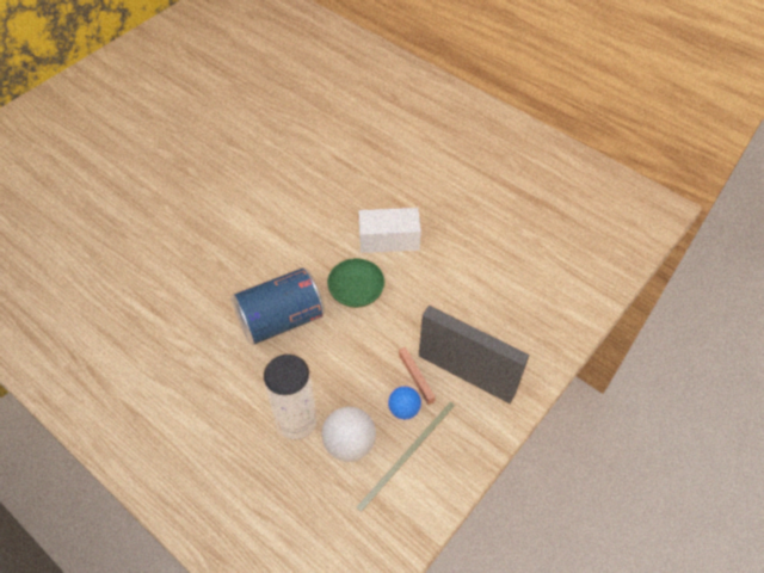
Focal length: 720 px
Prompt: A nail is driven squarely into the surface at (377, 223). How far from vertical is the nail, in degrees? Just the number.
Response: 0

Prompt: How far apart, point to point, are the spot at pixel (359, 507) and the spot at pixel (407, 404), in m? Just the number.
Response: 0.14

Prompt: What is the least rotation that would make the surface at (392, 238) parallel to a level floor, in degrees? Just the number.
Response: 88

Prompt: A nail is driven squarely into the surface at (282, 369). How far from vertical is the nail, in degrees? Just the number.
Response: 0

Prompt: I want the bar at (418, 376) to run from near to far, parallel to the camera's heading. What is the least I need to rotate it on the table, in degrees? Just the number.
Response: 27

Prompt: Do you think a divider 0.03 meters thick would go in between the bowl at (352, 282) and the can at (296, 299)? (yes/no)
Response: no

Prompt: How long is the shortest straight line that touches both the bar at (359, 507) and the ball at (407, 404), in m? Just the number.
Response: 0.02

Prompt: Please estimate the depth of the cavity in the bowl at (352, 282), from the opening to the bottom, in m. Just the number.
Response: 0.02

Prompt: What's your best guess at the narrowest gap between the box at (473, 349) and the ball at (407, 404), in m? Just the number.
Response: 0.06

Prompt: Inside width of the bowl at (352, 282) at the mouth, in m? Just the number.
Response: 0.08

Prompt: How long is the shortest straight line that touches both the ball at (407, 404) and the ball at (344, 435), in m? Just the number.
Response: 0.03

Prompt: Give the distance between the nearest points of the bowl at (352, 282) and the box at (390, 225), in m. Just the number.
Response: 0.03

